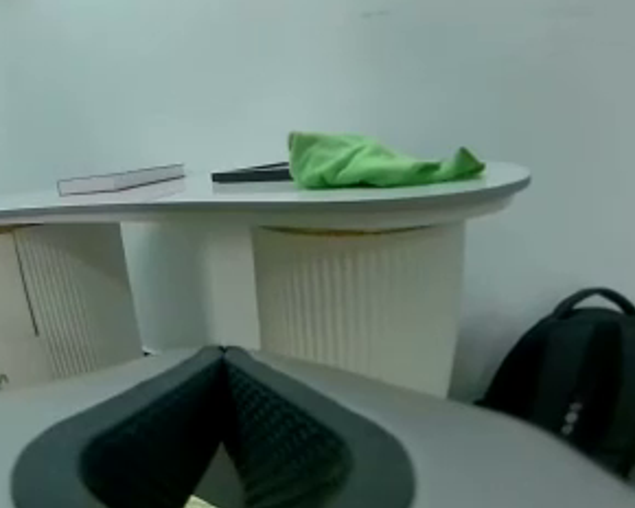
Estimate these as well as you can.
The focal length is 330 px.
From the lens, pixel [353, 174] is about 28.7 centimeters away.
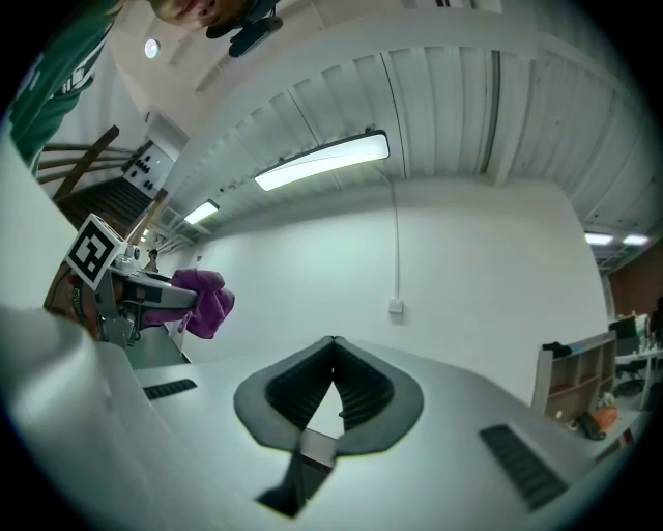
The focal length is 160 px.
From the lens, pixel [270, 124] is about 106.2 centimeters away.
